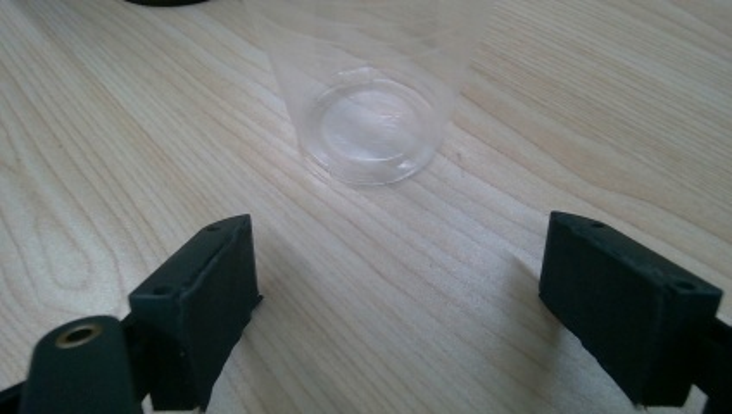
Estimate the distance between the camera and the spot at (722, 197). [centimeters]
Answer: 11.5
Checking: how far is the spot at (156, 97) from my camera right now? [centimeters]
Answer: 13.8
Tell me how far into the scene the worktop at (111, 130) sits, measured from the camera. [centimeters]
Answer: 13.0
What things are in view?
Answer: A clear plastic cup, two black gripper jaws, a light wood-grain surface and part of a dark object at the top edge are in view.
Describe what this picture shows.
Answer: Two black gripper jaws are spread apart over a light wood-grain surface, with a clear plastic cup standing ahead of them and the edge of a dark object at the top left.
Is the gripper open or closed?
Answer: The gripper is open.
